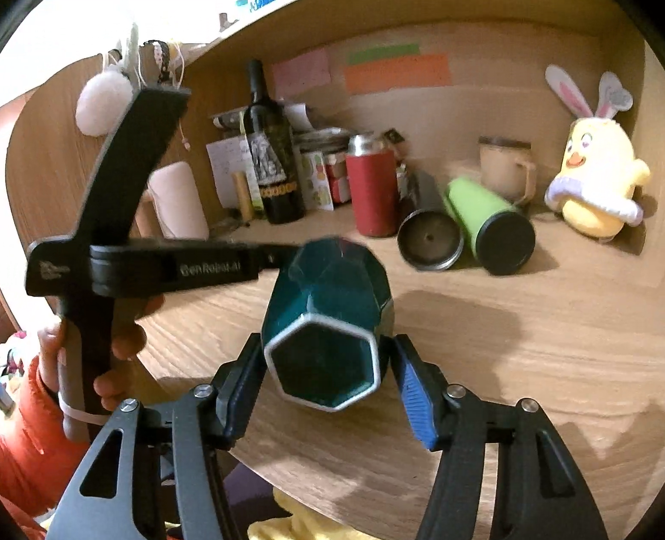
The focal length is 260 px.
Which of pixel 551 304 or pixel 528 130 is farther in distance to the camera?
pixel 528 130

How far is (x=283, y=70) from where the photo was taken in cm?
47.5

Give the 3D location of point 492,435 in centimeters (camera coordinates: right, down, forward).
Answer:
(5.0, 5.1, 5.9)

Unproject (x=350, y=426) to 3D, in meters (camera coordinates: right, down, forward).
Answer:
(0.010, 0.086, 0.126)

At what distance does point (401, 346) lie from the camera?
10.2 cm

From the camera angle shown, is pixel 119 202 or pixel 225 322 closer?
pixel 119 202

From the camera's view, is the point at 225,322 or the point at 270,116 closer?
the point at 225,322

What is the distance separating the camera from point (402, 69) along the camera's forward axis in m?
0.37

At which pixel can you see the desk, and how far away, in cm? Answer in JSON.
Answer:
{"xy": [525, 345], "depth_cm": 14.5}

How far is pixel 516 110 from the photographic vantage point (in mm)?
308

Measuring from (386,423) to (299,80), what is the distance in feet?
2.05

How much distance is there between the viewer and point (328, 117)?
499mm

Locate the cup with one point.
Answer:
(328,324)

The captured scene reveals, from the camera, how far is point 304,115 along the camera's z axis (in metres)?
0.40

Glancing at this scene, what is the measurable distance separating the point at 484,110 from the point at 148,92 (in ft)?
1.58

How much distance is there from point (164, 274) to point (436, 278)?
0.22 m

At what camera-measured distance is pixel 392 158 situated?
295 millimetres

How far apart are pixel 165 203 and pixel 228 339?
293 mm

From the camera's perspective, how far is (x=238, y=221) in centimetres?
52.2
